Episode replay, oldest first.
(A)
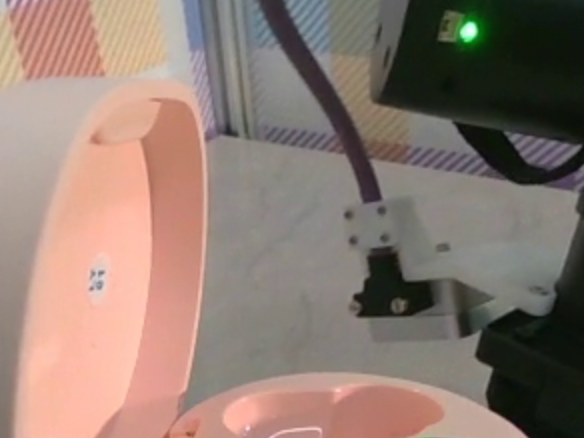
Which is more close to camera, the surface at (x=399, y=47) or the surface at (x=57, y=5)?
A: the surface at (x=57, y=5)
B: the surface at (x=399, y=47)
B: the surface at (x=399, y=47)
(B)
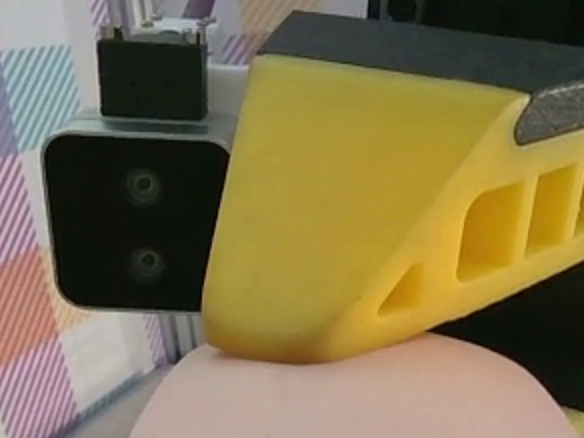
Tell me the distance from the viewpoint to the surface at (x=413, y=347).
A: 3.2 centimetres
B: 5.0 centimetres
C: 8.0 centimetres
C: 8.0 centimetres
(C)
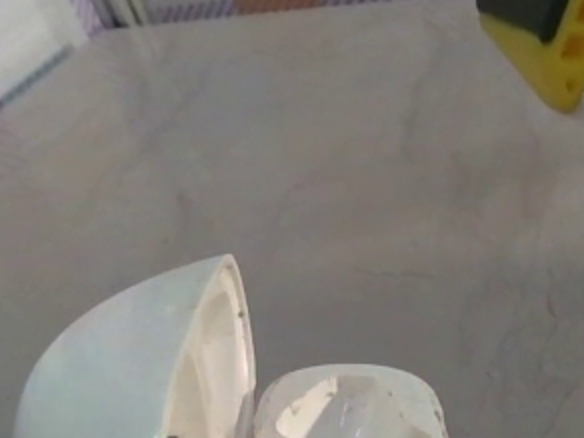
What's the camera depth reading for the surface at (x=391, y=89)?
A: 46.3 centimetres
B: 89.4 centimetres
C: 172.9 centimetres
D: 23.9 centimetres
A: 46.3 centimetres
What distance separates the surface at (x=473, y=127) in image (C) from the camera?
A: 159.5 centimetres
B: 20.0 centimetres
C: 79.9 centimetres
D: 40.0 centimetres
D: 40.0 centimetres
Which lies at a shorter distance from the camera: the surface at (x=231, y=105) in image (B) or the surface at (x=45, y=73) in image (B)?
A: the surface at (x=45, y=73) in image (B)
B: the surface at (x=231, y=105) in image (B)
B: the surface at (x=231, y=105) in image (B)
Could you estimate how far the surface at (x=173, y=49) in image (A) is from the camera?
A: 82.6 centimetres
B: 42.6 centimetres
A: 82.6 centimetres
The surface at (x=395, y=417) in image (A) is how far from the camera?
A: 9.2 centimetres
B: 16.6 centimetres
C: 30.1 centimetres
A: 9.2 centimetres
